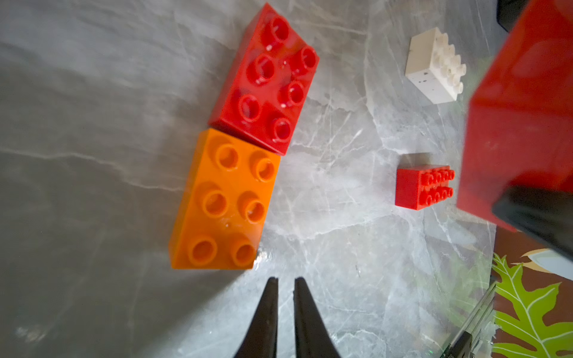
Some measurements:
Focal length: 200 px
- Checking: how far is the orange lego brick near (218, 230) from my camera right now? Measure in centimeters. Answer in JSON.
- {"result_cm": 7.6}
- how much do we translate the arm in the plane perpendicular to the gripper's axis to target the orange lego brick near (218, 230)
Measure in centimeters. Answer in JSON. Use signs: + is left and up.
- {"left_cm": 2.5, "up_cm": 3.7}
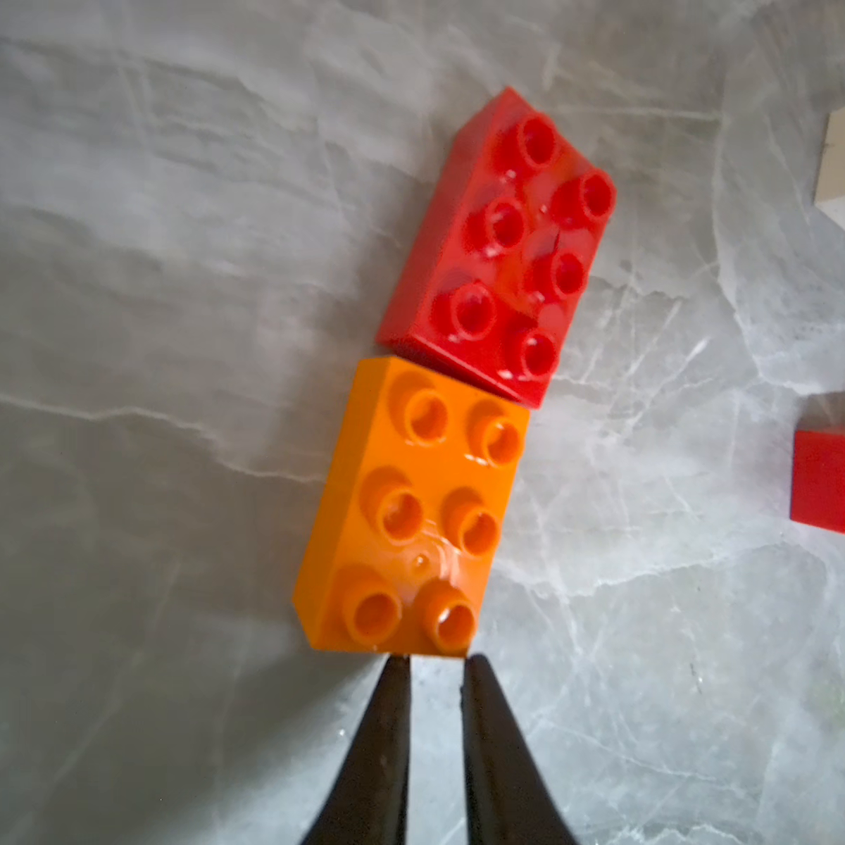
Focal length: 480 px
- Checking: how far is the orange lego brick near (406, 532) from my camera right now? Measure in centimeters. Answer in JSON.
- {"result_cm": 8.2}
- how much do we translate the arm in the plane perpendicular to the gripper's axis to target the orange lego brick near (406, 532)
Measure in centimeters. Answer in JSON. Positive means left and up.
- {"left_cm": 0.5, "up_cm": 3.5}
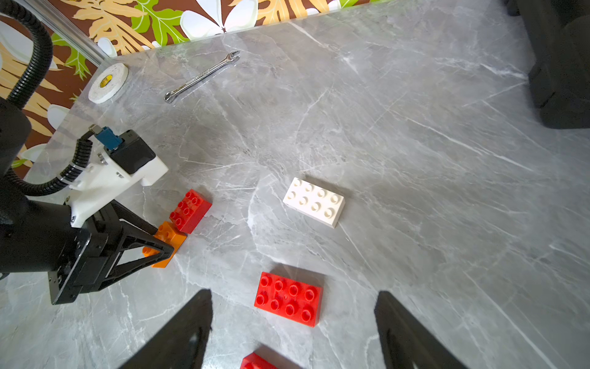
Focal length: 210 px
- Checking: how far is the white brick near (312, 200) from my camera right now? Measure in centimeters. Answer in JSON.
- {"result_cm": 23.3}
